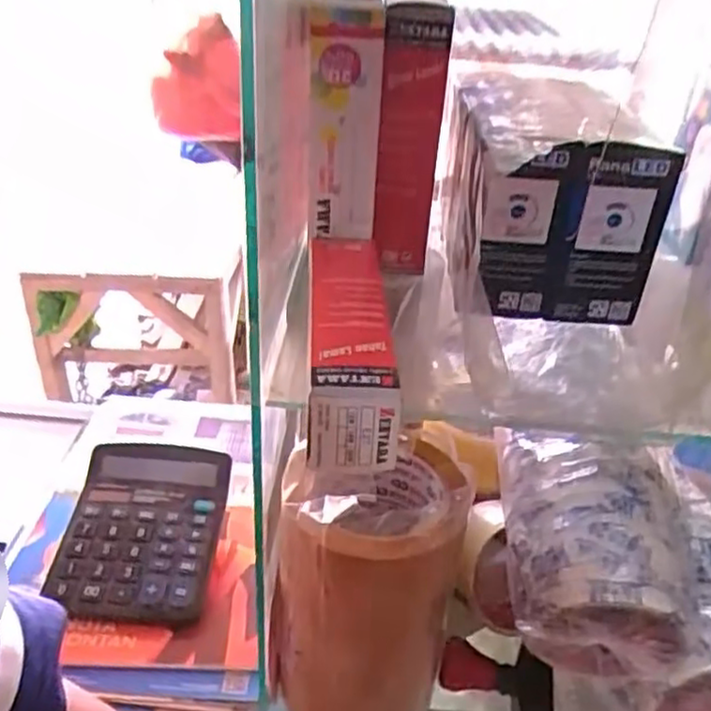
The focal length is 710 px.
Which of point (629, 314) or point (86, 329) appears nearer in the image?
point (629, 314)

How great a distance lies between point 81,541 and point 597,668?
38.6 centimetres

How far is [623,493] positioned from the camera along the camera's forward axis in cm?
43.7

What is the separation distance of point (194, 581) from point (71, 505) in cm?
15.6

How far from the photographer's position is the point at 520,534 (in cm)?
45.9

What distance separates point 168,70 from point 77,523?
1526 mm

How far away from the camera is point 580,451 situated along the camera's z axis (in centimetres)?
46.2

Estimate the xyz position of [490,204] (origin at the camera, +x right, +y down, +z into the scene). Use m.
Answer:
(0.075, -0.084, 0.395)

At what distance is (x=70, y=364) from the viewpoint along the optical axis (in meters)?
2.510

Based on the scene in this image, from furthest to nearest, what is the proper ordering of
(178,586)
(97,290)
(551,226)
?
(97,290)
(178,586)
(551,226)

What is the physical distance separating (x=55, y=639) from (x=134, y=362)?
226.6cm

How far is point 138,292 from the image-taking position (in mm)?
2297

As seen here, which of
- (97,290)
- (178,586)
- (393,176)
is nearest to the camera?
(393,176)

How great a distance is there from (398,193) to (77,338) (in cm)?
224.3

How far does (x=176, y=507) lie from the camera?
580 mm

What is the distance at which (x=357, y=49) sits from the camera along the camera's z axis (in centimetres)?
37.4

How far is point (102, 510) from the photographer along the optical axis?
0.576m

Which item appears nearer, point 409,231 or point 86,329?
point 409,231

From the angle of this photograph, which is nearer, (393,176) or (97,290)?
(393,176)

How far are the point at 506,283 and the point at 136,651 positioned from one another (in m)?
0.363

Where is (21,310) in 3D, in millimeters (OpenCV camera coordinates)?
(-1104, -150, 2332)

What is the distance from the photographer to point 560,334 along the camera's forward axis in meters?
0.563

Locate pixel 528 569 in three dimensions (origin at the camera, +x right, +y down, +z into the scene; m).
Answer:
(0.106, 0.131, 0.432)
